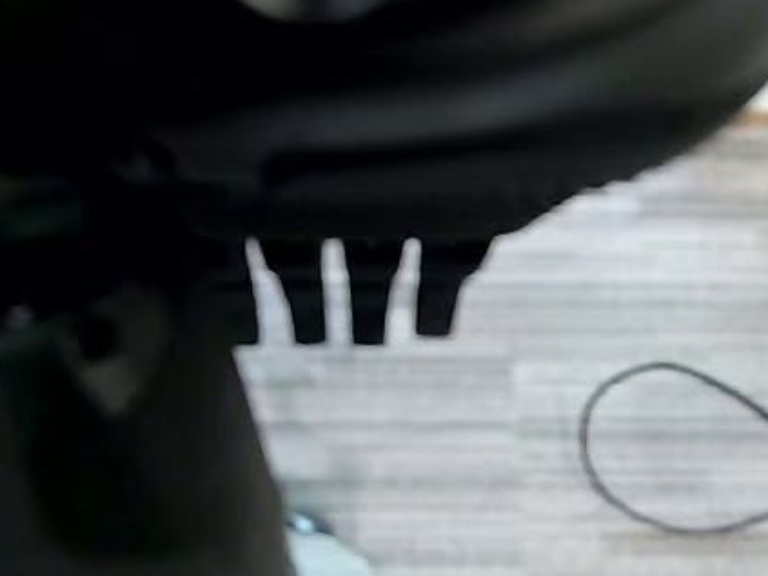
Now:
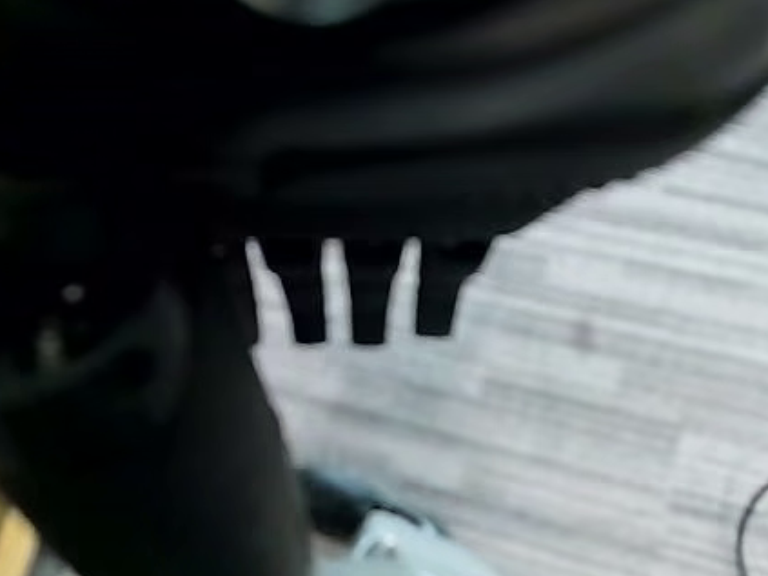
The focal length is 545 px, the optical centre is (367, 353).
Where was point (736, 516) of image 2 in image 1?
[576, 428]
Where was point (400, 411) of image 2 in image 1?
hidden
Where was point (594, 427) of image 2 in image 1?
[437, 380]
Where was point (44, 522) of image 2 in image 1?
on the gripper
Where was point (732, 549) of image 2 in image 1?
[580, 459]
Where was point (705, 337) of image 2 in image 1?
[515, 270]
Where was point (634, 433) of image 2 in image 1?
[474, 376]
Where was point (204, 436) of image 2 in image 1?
on the gripper
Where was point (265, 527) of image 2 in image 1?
on the gripper
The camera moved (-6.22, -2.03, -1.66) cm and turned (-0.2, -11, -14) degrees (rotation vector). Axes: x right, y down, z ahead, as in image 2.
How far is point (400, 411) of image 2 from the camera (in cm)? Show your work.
Match in image 1: hidden, so can't triangulate
Depth ≈ 59.0 cm
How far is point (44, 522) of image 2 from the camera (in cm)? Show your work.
Match in image 1: it moves with the camera, so can't triangulate
Depth ≈ 7.0 cm
